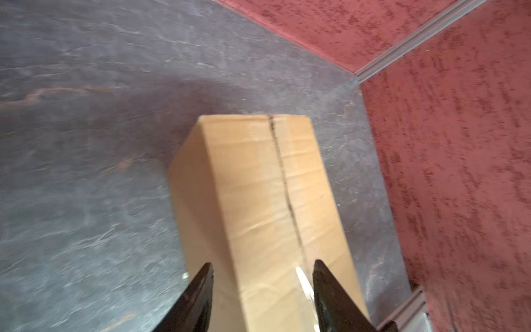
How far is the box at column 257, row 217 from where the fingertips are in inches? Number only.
2.3
